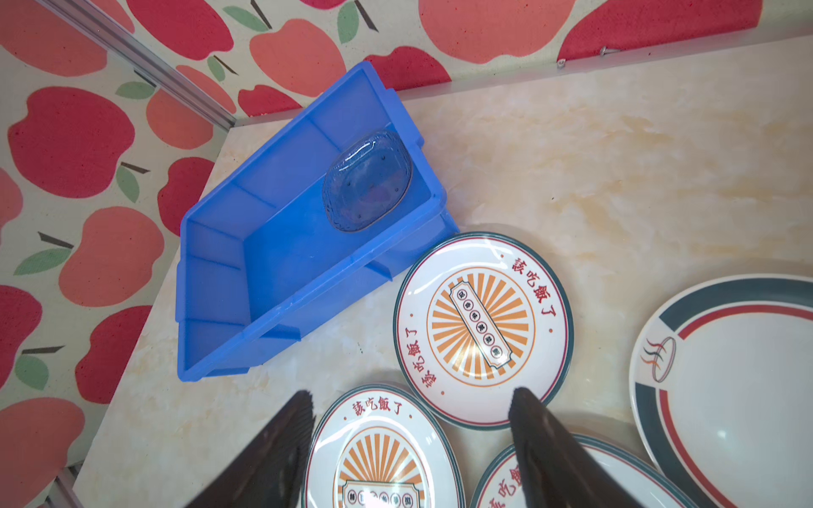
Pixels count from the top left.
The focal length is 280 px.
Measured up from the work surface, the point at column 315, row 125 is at 0.08 m.
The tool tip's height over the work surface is 0.22 m.
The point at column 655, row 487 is 0.02 m above the work surface.
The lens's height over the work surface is 0.31 m.
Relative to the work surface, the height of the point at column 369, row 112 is 0.04 m.
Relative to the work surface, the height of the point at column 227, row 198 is 0.08 m.
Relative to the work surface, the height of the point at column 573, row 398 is 0.00 m.
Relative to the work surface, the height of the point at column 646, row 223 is 0.00 m.
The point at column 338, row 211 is 0.02 m above the work surface.
